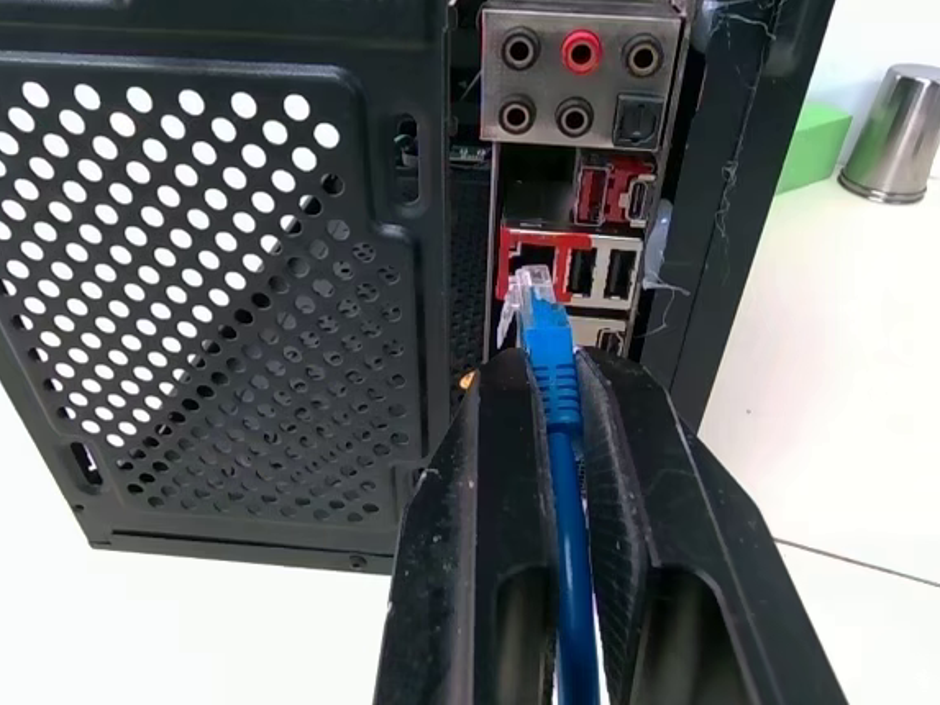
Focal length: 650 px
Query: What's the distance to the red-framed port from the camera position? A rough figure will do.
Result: 14 centimetres
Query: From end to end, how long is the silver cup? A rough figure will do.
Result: 9 centimetres
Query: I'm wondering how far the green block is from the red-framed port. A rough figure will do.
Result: 40 centimetres
